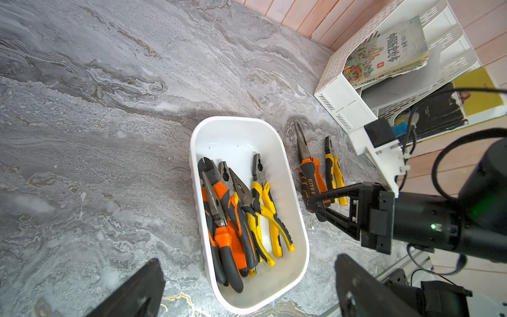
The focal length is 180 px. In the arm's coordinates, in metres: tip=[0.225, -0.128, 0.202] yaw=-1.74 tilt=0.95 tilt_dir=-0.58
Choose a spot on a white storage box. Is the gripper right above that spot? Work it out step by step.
White storage box: at (228, 139)
Spot straight below the gripper: (183, 246)
Error right in the picture ≈ 0.053 m
Error up in the picture ≈ 0.165 m
Picture right, in the arm's axes = (cos(yaw), sin(yaw)) = (cos(-1.74), sin(-1.74)) = (-0.168, -0.986)
Picture up, in the arm's axes = (-sin(yaw), cos(yaw)) = (0.986, -0.168)
Move = error right × picture right + error up × picture up = 0.053 × (-0.168, -0.986) + 0.165 × (0.986, -0.168) = (0.154, -0.080) m
New position = tip + move = (0.225, -0.128) + (0.154, -0.080) = (0.379, -0.208) m
Distance to move = √(0.154² + (-0.080)²) = 0.174 m
Lined up (within 0.02 m)? 0.174 ≥ 0.02, so no
